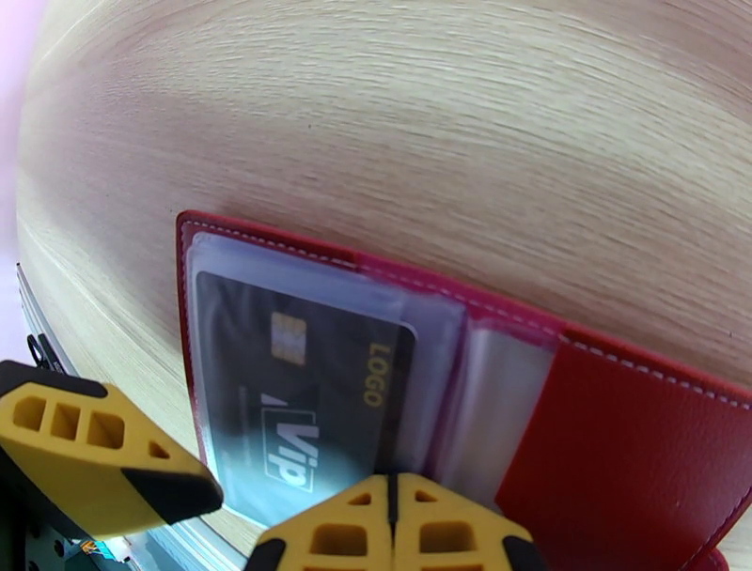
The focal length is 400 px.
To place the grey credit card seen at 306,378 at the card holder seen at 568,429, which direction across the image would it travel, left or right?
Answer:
Right
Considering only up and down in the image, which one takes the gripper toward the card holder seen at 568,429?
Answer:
Up
